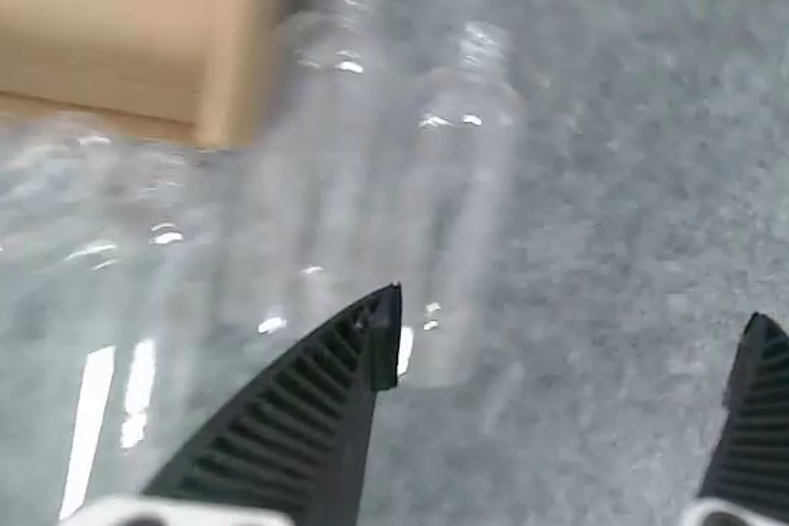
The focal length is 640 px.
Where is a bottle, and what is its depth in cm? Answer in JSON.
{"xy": [456, 187], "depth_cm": 24.2}
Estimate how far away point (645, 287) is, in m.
0.25
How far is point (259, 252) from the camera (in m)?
0.24
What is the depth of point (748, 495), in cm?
8.3
